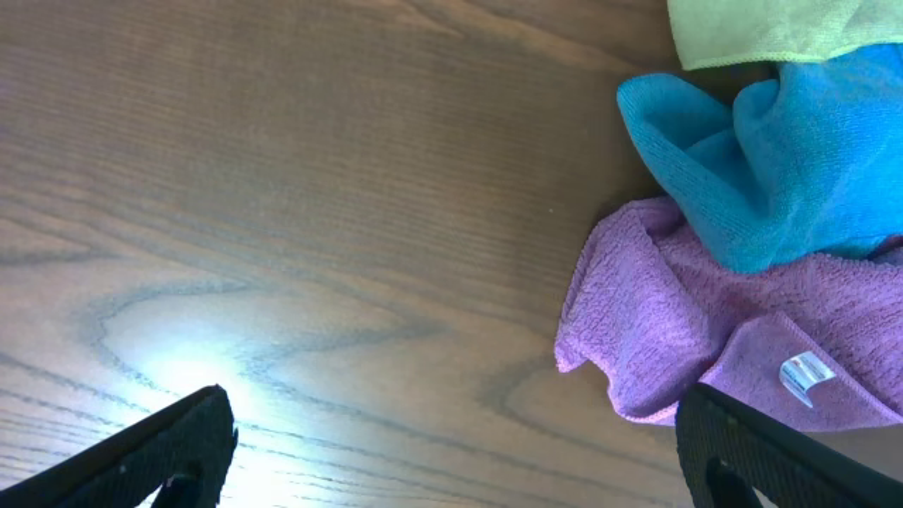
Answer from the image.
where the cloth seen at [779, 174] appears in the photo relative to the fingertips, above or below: above
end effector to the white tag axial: 6 in
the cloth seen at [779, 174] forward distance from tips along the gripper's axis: 6 in
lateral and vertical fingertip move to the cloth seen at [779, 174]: right: 7 in, then up: 0 in
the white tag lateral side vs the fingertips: right
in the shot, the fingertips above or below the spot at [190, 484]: above
